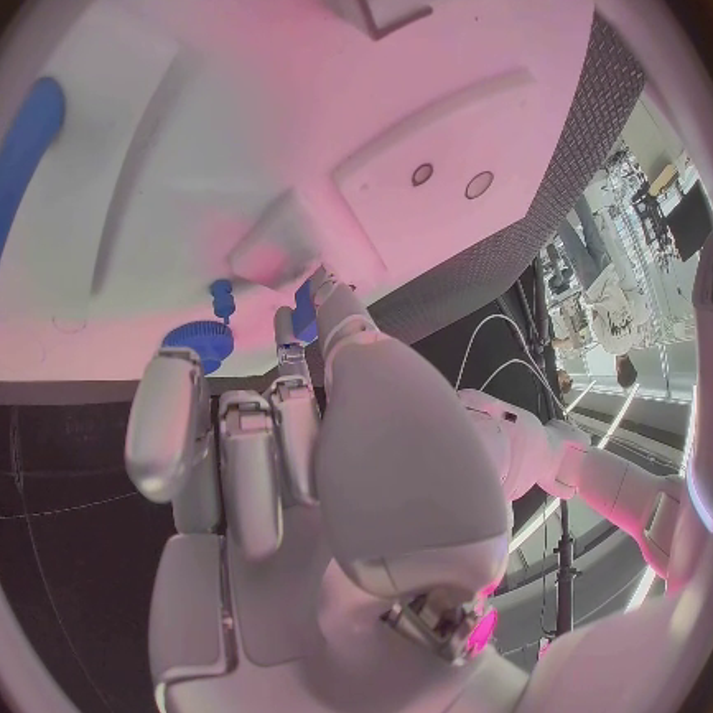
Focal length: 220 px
pixel <399, 251>-pixel <260, 242> closer to camera	pixel <260, 242>
depth at pixel <292, 242> (inches)	4.6
which farther pixel <298, 231> vs pixel <394, 153>	pixel <298, 231>
more remote of pixel <461, 160> and pixel <287, 147>	pixel <461, 160>
pixel <292, 242> to pixel <298, 231> dist (inches)	0.3
